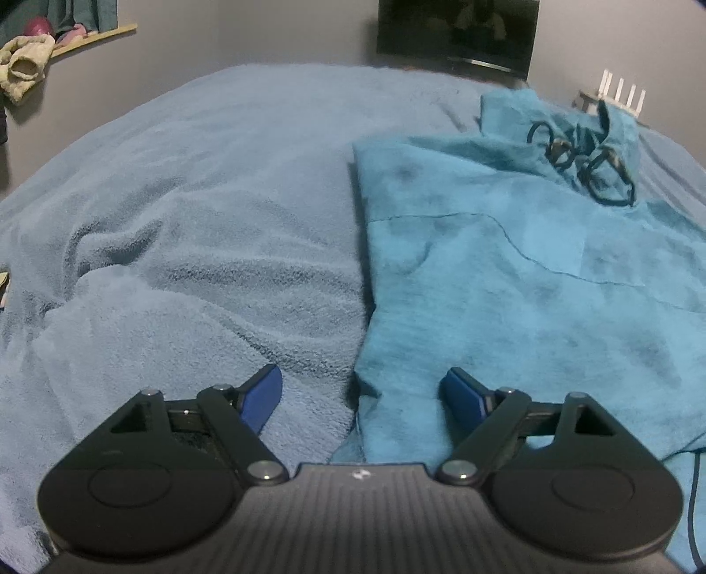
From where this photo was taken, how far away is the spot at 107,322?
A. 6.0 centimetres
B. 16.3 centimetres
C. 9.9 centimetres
B
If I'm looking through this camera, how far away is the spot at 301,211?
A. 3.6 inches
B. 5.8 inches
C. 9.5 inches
C
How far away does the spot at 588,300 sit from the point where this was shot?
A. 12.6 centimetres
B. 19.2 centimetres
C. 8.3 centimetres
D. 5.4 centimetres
B
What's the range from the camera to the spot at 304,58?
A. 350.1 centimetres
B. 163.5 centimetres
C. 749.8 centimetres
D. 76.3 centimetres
B
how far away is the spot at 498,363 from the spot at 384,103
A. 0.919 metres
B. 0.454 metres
B
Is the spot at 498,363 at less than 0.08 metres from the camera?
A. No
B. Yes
A
